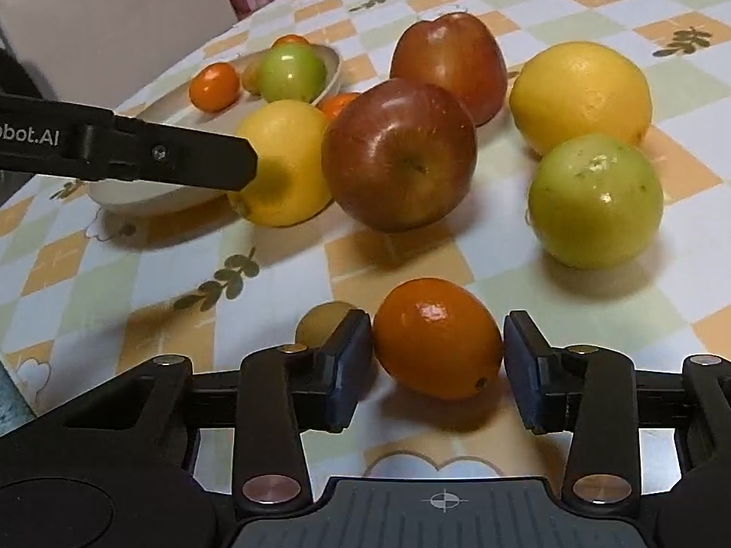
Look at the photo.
Of the brown fruit at pixel (398, 153) and the green fruit at pixel (595, 201), the more compact one in real life is the green fruit.
Since the green fruit at pixel (595, 201) won't move, the small yellow fruit at pixel (290, 191) must go to the right in the image to meet it.
direction to move the green fruit at pixel (595, 201) to reach the brown fruit at pixel (398, 153), left or right: left
